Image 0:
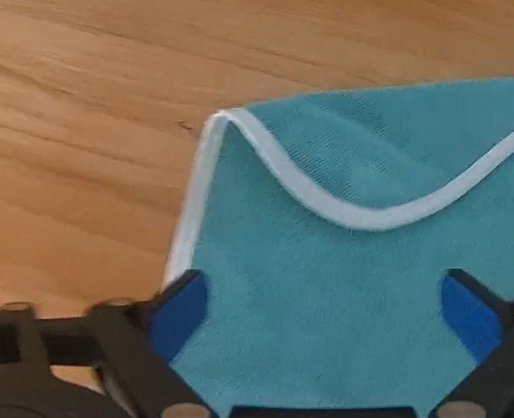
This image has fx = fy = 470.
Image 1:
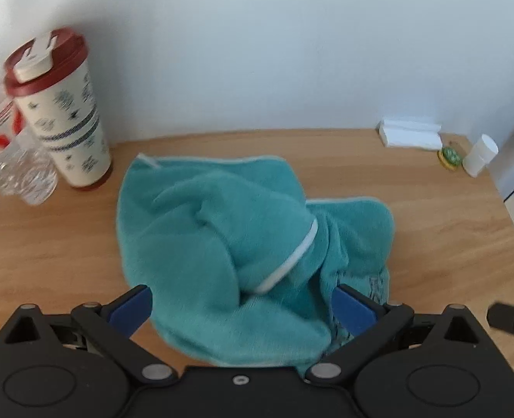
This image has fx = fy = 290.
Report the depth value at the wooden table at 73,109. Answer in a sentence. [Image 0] The z-distance from the camera to the wooden table at 73,109 is 194 mm.
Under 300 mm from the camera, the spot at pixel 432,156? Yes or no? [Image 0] Yes.
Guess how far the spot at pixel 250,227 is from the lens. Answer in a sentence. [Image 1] The spot at pixel 250,227 is at a depth of 231 mm.
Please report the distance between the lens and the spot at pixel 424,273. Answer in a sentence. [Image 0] The image puts the spot at pixel 424,273 at a depth of 179 mm.
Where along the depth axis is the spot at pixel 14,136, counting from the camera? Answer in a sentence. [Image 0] Seen from the camera, the spot at pixel 14,136 lies at a depth of 191 mm.
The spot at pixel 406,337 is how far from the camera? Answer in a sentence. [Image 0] The distance between the lens and the spot at pixel 406,337 is 173 mm.
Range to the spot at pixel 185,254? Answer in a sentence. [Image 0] The range from the camera to the spot at pixel 185,254 is 178 mm.
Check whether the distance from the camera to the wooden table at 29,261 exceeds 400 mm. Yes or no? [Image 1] No.
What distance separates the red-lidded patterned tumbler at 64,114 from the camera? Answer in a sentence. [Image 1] The image puts the red-lidded patterned tumbler at 64,114 at a depth of 208 mm.
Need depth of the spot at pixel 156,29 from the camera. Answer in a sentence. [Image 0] The distance from the camera to the spot at pixel 156,29 is 203 mm.
